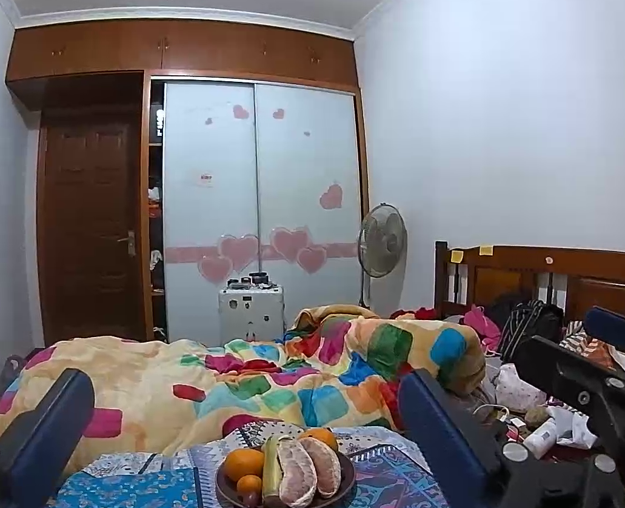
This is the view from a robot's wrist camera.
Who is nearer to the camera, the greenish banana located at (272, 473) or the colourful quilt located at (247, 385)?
greenish banana

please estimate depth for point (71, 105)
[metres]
2.307

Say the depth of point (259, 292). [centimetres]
202.0

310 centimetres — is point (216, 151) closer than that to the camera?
yep

